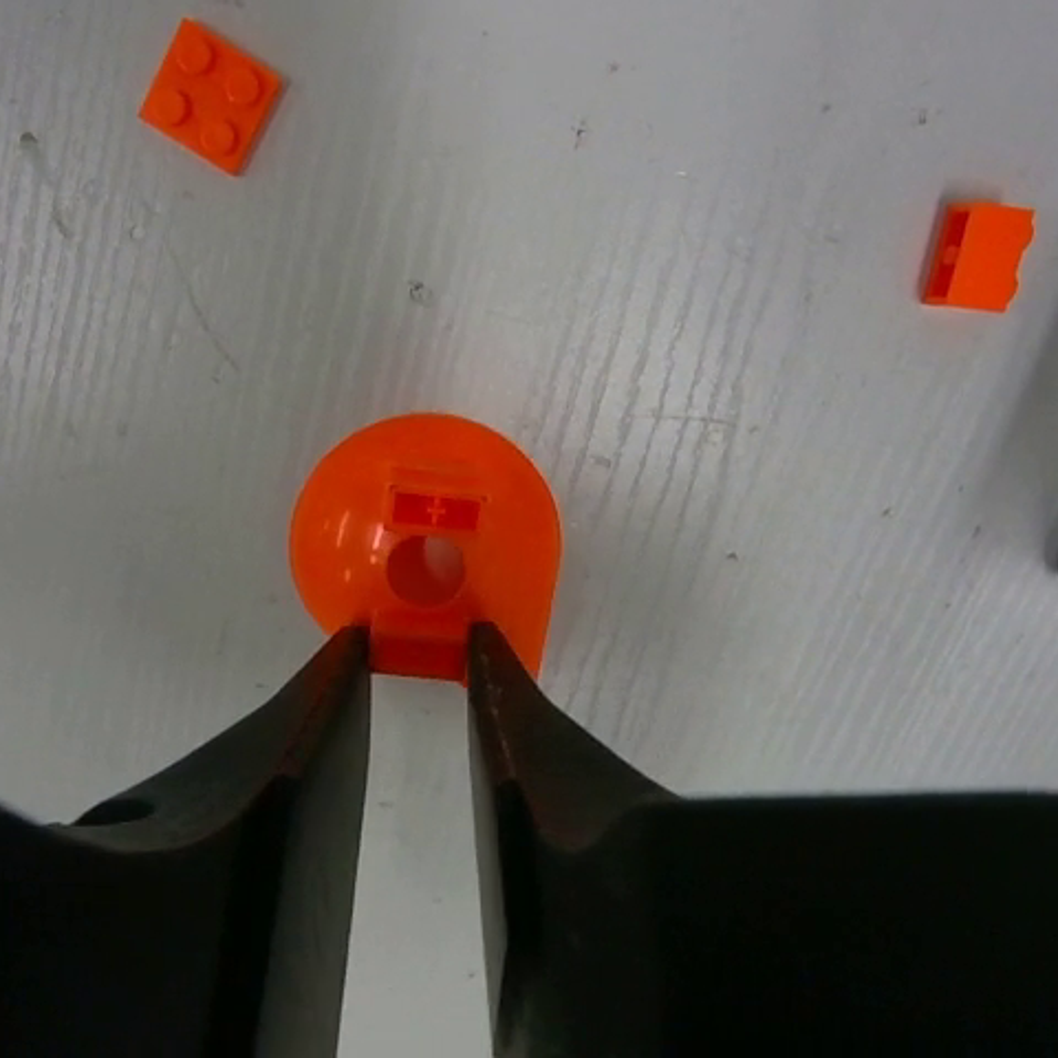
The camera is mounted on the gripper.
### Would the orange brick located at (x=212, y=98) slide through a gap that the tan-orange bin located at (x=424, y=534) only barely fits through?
Yes.

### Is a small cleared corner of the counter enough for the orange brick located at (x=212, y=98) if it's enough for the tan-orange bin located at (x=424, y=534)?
Yes.

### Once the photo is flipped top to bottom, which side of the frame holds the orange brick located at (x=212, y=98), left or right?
Left.

